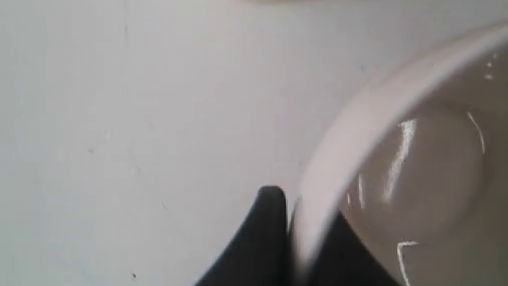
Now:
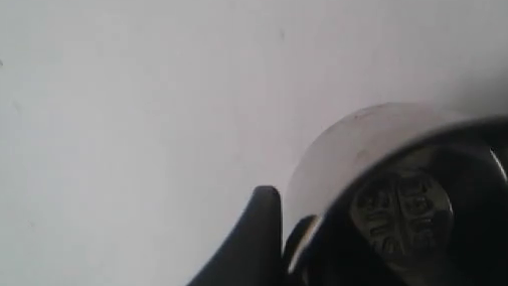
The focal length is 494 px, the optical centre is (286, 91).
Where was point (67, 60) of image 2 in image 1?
[179, 277]
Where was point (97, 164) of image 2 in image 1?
out of view
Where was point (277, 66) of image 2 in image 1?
out of view
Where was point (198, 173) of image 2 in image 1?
out of view
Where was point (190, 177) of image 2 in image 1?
out of view
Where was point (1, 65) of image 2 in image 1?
[134, 279]
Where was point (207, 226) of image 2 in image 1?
out of view
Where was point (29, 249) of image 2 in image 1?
out of view
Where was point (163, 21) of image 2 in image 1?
hidden
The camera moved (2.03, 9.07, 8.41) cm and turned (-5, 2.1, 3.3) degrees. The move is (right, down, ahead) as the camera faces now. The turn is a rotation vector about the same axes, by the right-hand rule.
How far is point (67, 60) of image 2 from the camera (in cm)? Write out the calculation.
Match in image 1: (179, 277)
Lens distortion: small
Without the rotation = (179, 277) rotated by (5, -2.1, -3.3) degrees = (173, 237)
Disparity in y = 237 - 60 = 177 px
Pixels from centre = 237 - 91 = 146 px
Depth = (focal length × move down - pixels from centre × move ahead) / disparity = (494 × 9.07 - 146 × 8.41) / 177 = (4480.58 - 1227.86) / 177 = 3252.72 / 177 = 18.4 cm
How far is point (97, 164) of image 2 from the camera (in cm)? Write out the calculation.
Match in image 1: out of view, so can't triangulate
Estimated depth ≈ 18.6 cm
